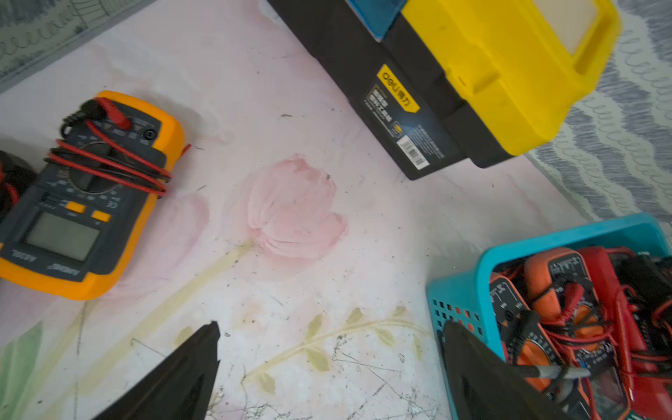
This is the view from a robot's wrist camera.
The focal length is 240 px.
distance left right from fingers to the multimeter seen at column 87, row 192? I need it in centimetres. 17.2 left
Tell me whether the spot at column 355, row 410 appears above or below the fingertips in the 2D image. below
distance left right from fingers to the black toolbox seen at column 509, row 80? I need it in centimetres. 12.7 right
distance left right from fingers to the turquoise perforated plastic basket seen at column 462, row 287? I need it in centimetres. 12.5 right
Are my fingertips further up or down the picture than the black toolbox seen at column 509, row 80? down
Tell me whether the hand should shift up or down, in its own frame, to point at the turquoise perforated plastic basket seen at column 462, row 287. down
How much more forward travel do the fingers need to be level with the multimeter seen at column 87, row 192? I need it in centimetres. 9.0
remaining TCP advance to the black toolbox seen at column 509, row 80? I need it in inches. 4.9
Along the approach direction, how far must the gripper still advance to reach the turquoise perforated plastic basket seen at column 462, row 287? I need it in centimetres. 10.3
